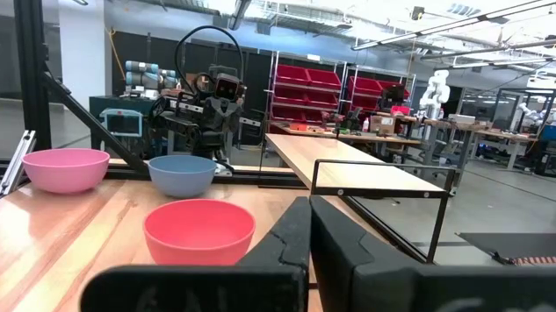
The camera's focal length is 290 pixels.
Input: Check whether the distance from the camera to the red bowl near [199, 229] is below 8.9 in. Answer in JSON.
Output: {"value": false}
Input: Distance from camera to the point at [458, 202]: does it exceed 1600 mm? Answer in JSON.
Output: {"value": true}
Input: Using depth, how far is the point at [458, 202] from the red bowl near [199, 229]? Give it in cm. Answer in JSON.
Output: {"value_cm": 372.0}
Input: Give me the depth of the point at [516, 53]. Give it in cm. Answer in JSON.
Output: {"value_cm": 484.2}
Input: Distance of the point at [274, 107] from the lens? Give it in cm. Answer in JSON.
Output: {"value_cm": 386.7}
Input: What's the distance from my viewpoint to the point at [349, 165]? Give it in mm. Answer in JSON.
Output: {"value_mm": 497}
